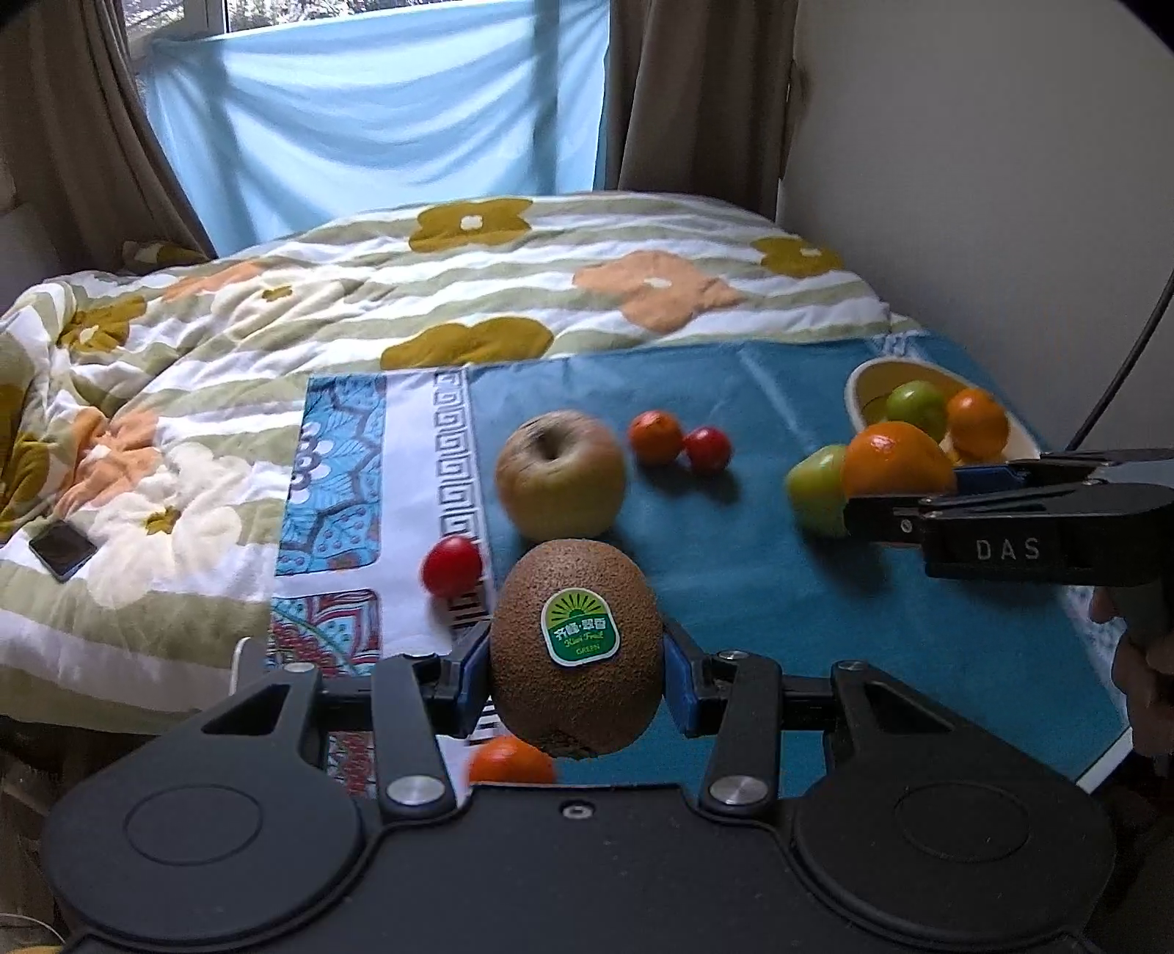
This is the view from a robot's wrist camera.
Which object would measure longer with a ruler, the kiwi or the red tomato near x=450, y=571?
kiwi
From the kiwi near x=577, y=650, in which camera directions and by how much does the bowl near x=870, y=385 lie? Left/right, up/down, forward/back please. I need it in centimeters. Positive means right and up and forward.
[+24.0, +13.4, +27.1]
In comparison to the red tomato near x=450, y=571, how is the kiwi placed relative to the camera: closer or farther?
closer
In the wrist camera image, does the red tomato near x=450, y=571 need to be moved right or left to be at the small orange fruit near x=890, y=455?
right
